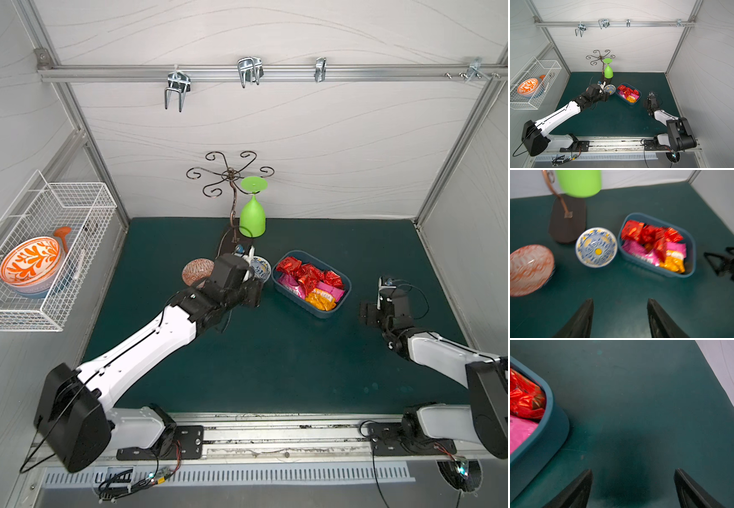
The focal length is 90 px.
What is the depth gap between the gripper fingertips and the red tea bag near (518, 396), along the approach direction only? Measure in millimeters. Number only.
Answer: 49
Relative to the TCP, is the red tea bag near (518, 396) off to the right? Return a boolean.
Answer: False
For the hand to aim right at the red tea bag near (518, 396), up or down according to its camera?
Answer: up
